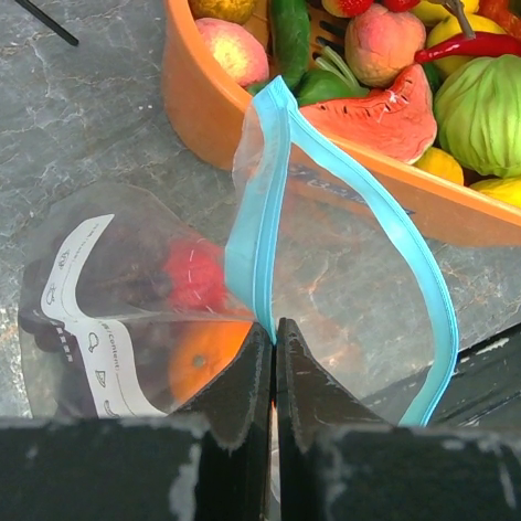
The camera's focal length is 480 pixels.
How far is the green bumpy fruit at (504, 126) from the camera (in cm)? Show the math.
True size ≈ 8.4 cm
Opposite edges: (498, 58), (509, 175)
Apparent size = √((509 - 498)² + (175 - 58)²) = 118 px
Depth = focal length · true size / apparent size = 480 · 8.4 / 118 = 34.2 cm
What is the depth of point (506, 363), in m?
0.496
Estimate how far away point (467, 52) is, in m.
0.363
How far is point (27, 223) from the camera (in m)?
0.339
